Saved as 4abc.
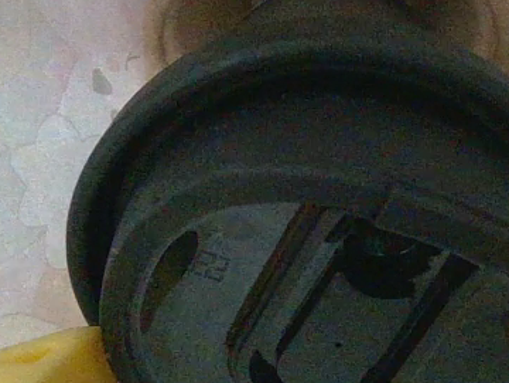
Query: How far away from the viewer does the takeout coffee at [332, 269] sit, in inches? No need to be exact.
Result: 3 in
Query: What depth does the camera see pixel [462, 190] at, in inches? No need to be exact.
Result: 3 in
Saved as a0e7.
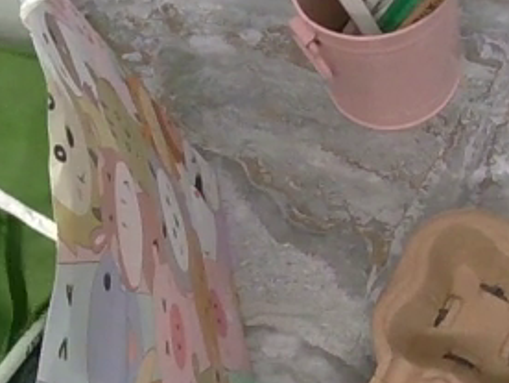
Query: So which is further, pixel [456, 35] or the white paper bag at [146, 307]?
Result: pixel [456, 35]
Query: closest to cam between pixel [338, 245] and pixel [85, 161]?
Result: pixel [85, 161]
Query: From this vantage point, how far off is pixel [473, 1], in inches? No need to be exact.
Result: 19 in
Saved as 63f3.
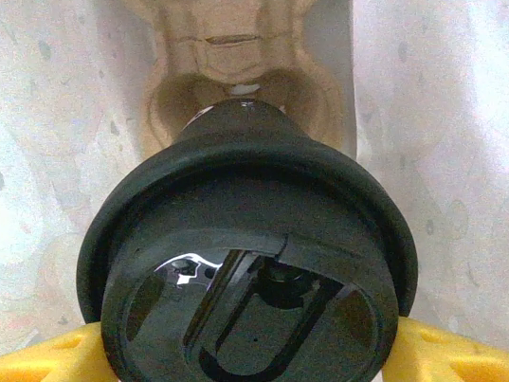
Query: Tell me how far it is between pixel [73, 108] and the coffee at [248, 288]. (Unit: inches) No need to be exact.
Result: 5 in
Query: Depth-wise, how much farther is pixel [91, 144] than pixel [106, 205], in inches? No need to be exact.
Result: 3 in
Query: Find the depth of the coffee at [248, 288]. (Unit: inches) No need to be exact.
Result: 3 in
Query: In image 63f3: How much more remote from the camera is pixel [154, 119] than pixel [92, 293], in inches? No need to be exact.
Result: 4 in
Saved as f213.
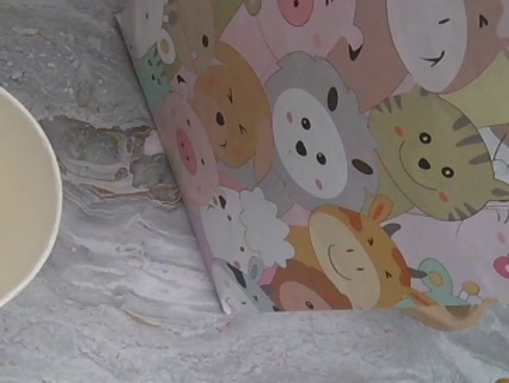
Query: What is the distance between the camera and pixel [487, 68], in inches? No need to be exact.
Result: 7 in
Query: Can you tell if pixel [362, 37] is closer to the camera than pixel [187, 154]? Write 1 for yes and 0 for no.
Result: 1
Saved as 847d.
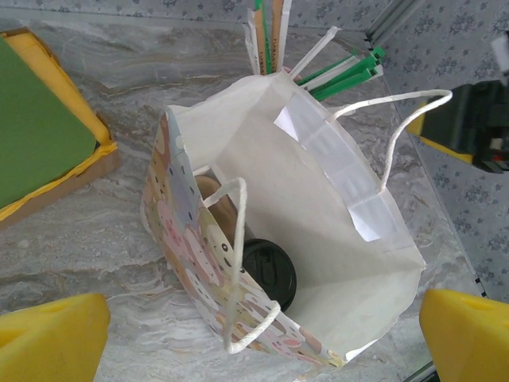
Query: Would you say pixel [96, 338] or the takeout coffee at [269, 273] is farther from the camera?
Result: the takeout coffee at [269, 273]
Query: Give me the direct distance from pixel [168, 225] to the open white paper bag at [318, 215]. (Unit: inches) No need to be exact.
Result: 6 in
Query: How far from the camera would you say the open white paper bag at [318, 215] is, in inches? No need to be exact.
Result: 13 in
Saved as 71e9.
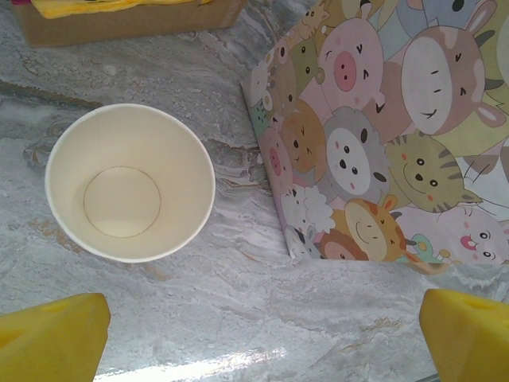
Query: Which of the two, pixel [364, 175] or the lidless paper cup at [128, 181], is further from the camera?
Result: the lidless paper cup at [128, 181]
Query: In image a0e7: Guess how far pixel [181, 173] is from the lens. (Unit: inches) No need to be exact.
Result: 16 in
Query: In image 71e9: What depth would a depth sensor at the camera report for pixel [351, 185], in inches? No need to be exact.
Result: 9 in
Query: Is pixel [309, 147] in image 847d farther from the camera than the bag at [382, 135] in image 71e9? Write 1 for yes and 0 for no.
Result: 1
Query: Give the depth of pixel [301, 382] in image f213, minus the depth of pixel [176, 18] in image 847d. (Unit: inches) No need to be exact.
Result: -8 in
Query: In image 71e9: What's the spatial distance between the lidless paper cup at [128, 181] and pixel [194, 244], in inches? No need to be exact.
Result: 3 in
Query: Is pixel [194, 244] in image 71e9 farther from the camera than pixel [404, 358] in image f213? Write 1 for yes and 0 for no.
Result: 0
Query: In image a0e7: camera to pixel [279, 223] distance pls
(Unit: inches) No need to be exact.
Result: 19 in
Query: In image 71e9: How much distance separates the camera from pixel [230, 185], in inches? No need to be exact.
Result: 13 in
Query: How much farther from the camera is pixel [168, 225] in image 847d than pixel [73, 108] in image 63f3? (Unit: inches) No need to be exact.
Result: 5 in
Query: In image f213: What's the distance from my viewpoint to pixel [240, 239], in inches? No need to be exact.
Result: 12 in
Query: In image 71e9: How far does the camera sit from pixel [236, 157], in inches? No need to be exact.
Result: 14 in
